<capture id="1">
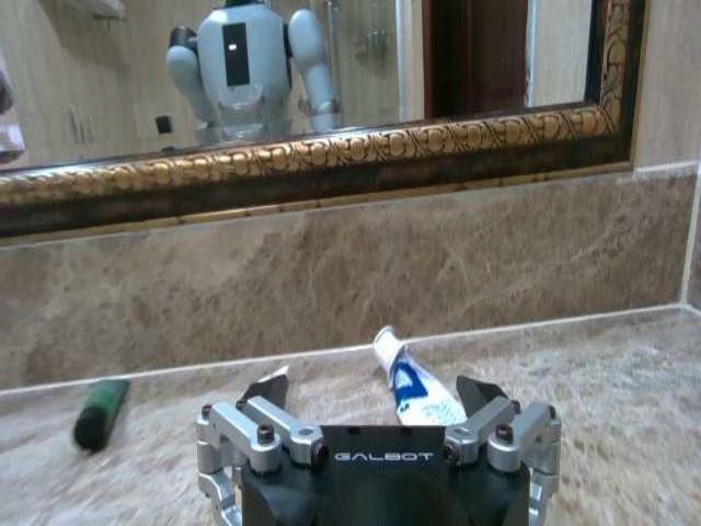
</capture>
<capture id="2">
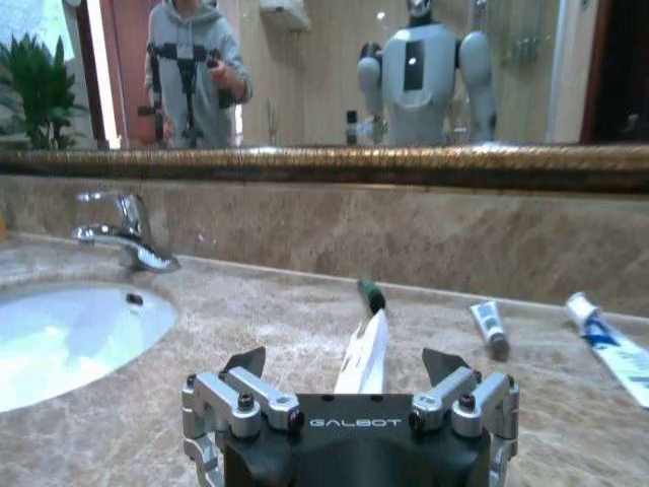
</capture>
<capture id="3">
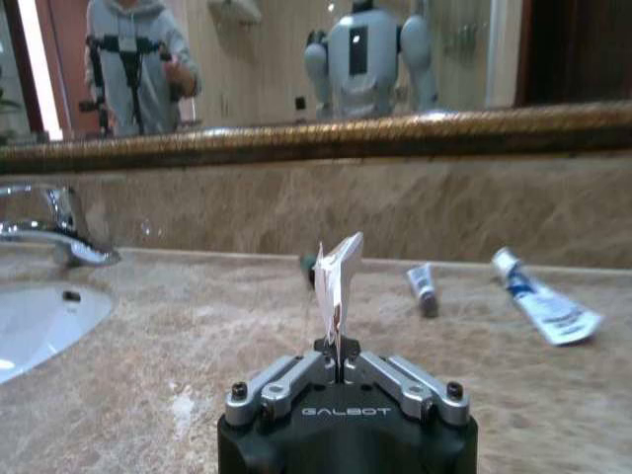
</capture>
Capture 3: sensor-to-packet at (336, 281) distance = 9.0 inches.
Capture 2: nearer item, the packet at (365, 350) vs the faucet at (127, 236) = The packet.
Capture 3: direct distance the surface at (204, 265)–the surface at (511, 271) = 19.5 inches.
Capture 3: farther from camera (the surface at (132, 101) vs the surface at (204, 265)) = The surface at (132, 101).
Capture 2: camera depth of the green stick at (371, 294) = 19.5 inches.
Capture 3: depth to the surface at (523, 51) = 55.5 inches.
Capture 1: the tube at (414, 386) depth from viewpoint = 12.7 inches.
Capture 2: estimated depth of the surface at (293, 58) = 114.1 inches.
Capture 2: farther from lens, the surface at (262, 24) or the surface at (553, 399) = The surface at (262, 24).
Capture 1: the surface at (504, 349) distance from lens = 14.9 inches.
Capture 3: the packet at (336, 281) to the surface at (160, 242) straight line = 22.0 inches.
